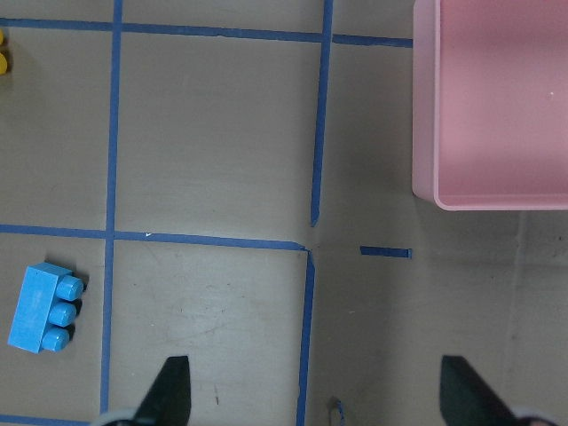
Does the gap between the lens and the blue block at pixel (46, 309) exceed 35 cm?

yes

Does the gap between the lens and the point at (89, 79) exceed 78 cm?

no

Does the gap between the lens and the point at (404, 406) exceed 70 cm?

no

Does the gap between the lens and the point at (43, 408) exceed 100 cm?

no

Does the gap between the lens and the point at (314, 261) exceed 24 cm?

yes

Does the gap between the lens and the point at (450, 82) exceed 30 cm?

yes

